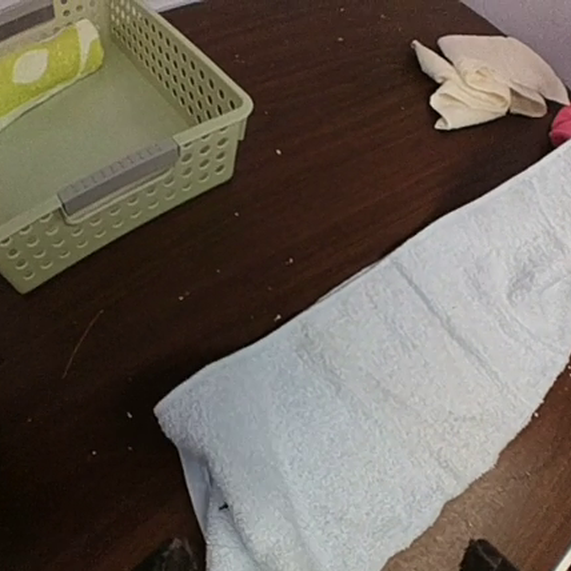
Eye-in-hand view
Which way should a virtual pan shift the view, left or right, so that the lime-green towel at [12, 83] drifts toward the centre?
left

If the basket at [140, 136] swapped spots with whatever lies at the centre of the frame, would the basket at [140, 136] head right or left?
right

